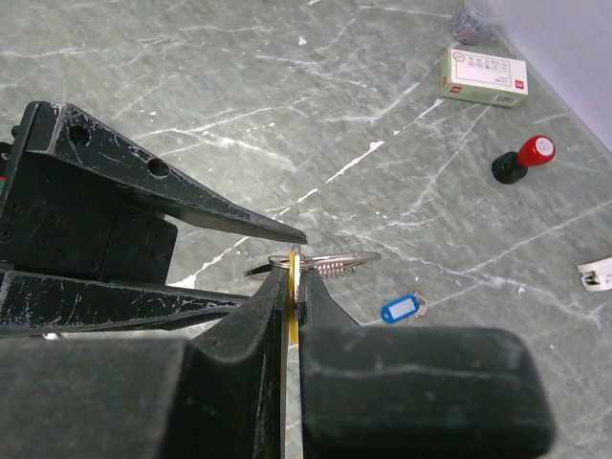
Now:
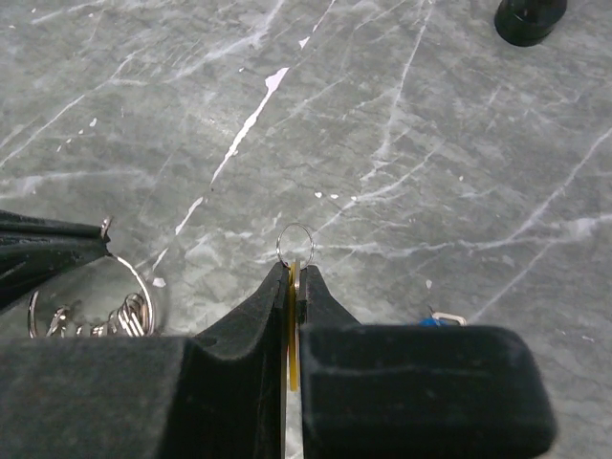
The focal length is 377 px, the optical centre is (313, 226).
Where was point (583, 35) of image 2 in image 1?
[530, 190]
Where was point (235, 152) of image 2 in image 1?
[342, 173]
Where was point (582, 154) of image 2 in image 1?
[510, 246]
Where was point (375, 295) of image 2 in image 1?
[388, 273]
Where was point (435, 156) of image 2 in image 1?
[441, 218]
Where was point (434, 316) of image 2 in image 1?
[414, 295]
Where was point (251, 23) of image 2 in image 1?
[373, 110]
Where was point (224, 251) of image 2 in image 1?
[320, 221]
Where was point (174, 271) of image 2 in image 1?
[290, 220]
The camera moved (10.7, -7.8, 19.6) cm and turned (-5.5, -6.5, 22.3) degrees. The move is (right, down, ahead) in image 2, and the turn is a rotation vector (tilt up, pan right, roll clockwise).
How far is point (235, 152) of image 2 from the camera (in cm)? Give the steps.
Same point in image 1: (342, 173)
Lens distortion: small
Corrected for the turn = (342, 173) rotated by (5.5, 6.5, -22.3) degrees = (355, 120)
Shift in x = 355 − 235 = 120 px
Pixels from centre = 355 − 313 = 42 px
Depth = (focal length × move right − pixels from centre × move ahead) ÷ shift = (377 × 10.7 − 42 × 19.6) ÷ 120 = (4033.9 − 823.2) ÷ 120 = 3210.7 ÷ 120 = 26.8 cm
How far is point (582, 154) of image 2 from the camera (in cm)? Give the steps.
Same point in image 1: (510, 246)
Lens distortion: small
Corrected for the turn = (510, 246) rotated by (5.5, 6.5, -22.3) degrees = (554, 120)
Shift in y = 120 − 154 = -34 px
Pixels from centre = 120 − 226 = -106 px
Depth = (focal length × move down − pixels from centre × move ahead) ÷ shift = (377 × (-7.8) − (-106) × 19.6) ÷ (-34) = (-2940.6 − (-2077.6)) ÷ (-34) = -863 ÷ (-34) = 25.4 cm
